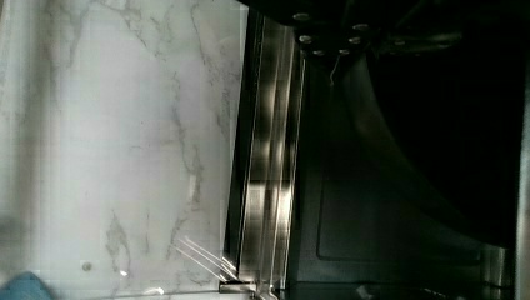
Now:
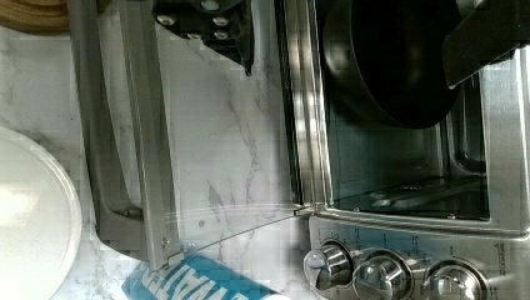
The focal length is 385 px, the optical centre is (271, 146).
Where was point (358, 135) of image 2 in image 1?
[362, 194]
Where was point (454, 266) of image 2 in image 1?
out of view
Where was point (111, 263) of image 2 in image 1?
out of view
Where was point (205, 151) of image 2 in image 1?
[119, 168]
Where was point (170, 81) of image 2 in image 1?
[89, 65]
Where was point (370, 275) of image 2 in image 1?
out of view
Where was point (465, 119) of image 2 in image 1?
out of view
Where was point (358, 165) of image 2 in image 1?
[353, 238]
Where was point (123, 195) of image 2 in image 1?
out of view
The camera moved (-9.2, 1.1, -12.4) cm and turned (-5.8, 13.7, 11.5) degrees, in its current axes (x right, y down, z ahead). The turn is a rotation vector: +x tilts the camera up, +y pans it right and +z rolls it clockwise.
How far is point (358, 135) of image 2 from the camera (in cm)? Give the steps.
Match in image 1: (362, 194)
Lens distortion: small
Corrected for the turn = (362, 194) rotated by (5.8, -13.7, -11.5) degrees = (272, 145)
Shift in x = 272 - 358 = -86 px
Pixels from centre = 272 - 271 = 1 px
Depth = (focal length * move right - pixels from centre * move ahead) / shift = (385 * (-9.2) - 1 * (-12.4)) / (-86) = (-3542 - (-12.4)) / (-86) = -3529.6 / (-86) = 41.0 cm
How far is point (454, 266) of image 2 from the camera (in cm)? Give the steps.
Match in image 1: out of view, so can't triangulate
Depth by eye ≈ 27.0 cm
